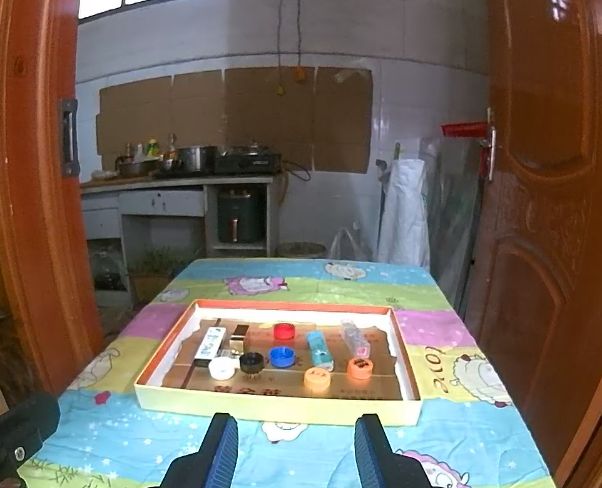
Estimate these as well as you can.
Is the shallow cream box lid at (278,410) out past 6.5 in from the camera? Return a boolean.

True

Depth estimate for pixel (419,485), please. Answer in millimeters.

Approximately 75 mm.

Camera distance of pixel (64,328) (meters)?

It's roughly 0.412 m from the lens.

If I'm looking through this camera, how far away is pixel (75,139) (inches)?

Pixel (75,139) sits about 17.0 in away.

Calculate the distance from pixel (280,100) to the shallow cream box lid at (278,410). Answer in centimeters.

Around 219.8 cm, point to point.

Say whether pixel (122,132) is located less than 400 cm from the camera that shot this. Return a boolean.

True

